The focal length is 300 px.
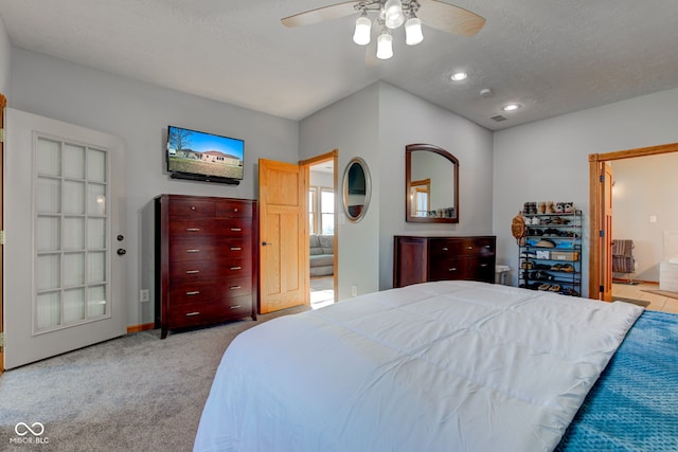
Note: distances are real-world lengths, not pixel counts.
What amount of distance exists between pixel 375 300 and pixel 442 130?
10.3 feet

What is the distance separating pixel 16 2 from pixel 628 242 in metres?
8.84

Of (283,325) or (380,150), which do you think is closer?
(283,325)

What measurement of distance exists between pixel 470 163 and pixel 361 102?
77.7 inches

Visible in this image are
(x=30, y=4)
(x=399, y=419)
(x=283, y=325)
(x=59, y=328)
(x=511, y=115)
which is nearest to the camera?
(x=399, y=419)

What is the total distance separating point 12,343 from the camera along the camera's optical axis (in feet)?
7.48

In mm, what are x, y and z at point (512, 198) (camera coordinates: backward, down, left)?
(-4543, -420, -2639)

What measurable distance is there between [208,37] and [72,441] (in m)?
2.84

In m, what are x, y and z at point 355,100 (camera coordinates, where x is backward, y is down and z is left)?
(-3.44, -1.45, -0.19)

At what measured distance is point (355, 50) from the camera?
262cm

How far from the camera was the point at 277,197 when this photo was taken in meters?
3.94

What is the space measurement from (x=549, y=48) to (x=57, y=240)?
457 cm

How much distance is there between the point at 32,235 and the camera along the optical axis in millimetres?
2414

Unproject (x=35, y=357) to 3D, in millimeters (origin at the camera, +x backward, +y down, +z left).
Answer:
(-2383, 1050, 2425)

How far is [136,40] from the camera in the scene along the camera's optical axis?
8.24ft

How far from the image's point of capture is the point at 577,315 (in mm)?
1243

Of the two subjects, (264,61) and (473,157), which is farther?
(473,157)

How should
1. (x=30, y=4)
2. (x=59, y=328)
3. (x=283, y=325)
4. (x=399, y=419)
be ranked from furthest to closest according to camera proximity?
(x=59, y=328)
(x=30, y=4)
(x=283, y=325)
(x=399, y=419)

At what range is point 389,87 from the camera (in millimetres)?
3242

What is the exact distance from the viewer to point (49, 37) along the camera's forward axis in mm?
2471

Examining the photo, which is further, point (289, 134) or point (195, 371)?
point (289, 134)

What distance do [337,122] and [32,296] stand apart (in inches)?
131

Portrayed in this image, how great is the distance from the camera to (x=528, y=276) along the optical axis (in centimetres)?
429
